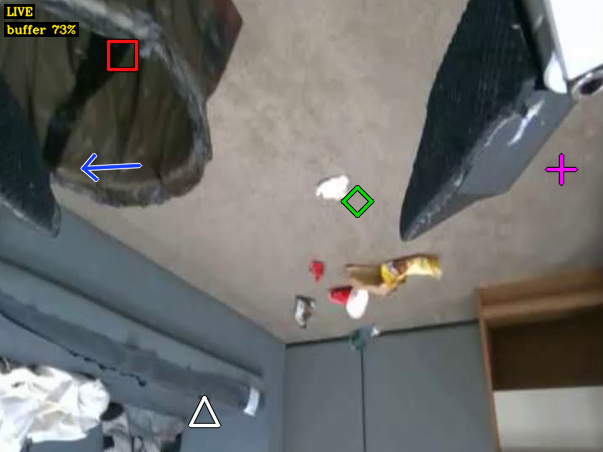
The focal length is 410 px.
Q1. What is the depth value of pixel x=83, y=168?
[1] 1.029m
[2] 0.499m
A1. [2] 0.499m

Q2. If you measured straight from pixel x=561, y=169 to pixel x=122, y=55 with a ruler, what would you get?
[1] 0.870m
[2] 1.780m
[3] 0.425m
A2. [1] 0.870m

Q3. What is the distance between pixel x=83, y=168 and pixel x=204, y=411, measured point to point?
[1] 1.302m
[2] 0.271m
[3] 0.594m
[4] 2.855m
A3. [1] 1.302m

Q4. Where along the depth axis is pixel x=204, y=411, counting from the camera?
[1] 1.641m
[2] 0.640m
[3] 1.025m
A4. [1] 1.641m

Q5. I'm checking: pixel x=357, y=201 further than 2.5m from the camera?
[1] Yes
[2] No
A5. [2] No

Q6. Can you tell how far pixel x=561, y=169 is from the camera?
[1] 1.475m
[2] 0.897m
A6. [2] 0.897m

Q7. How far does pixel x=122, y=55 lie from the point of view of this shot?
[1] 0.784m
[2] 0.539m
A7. [2] 0.539m

